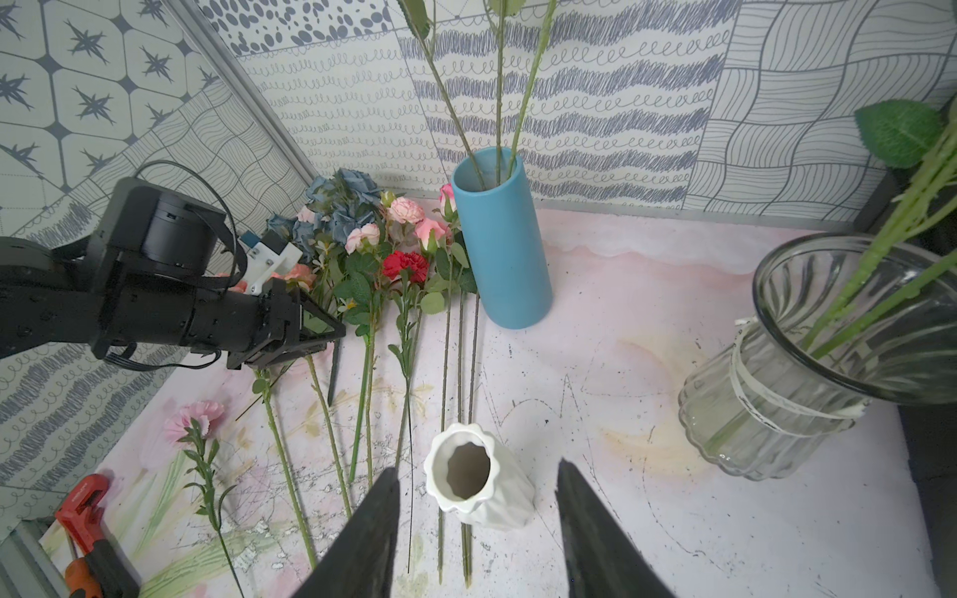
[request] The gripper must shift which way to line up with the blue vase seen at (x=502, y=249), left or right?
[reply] right
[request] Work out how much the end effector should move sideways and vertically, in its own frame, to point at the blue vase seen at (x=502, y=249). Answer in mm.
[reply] right: 27 millimetres, down: 30 millimetres
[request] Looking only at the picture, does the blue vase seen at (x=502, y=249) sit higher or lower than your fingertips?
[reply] higher
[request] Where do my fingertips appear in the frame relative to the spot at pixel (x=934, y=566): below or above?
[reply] above
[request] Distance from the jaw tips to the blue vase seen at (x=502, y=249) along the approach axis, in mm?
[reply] 267 millimetres
